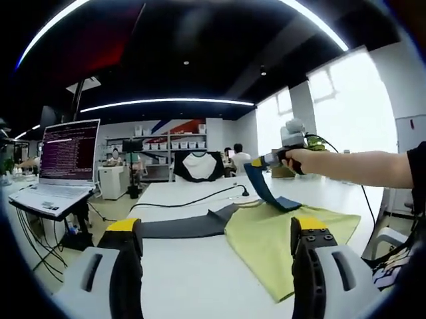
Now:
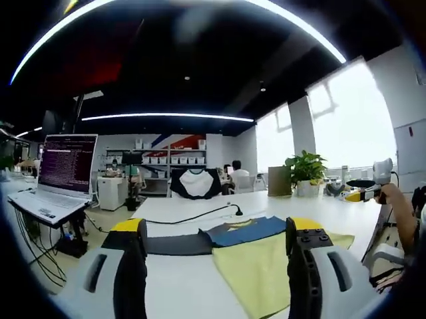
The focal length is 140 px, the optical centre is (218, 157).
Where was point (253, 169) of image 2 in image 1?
[254, 152]
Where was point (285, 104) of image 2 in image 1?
[286, 89]
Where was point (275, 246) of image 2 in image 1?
[285, 225]
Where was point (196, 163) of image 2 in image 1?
[196, 148]
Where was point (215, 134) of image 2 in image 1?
[216, 118]
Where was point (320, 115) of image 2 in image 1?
[321, 100]
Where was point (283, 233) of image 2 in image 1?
[291, 213]
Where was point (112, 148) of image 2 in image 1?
[112, 137]
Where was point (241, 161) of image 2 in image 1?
[242, 144]
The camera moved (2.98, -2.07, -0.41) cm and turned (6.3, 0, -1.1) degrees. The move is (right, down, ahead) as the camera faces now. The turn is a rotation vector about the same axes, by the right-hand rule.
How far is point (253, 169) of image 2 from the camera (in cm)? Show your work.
In image 1: (254, 152)
Lens distortion: small
Corrected for the turn = (254, 152) rotated by (-6.3, 0, 1.1) degrees = (254, 168)
Disparity in x = 254 - 253 = 1 px, too small to triangulate
Depth: about 487.0 cm
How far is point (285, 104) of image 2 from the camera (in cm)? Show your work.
In image 1: (286, 89)
Lens distortion: too large to triangulate
Depth: about 320.1 cm
